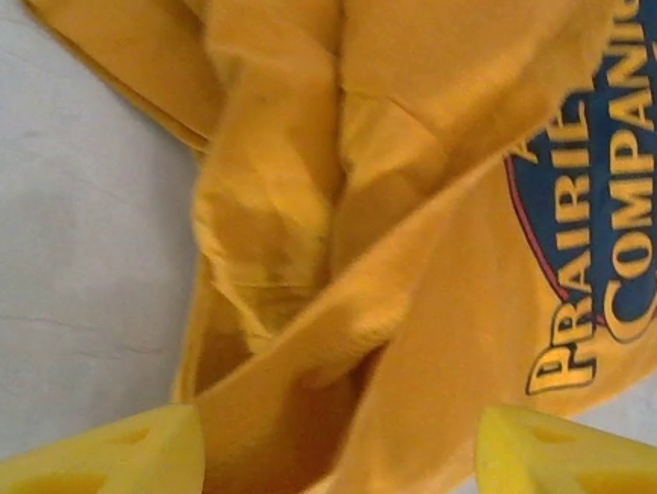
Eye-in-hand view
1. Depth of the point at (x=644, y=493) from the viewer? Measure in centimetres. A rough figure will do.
Somewhere near 7 centimetres.
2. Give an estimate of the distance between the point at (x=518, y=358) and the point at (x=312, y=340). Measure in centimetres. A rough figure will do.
10 centimetres
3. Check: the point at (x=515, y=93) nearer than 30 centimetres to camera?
yes
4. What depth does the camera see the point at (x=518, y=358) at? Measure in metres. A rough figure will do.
Its depth is about 0.22 metres.
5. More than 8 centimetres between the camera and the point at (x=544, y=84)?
yes
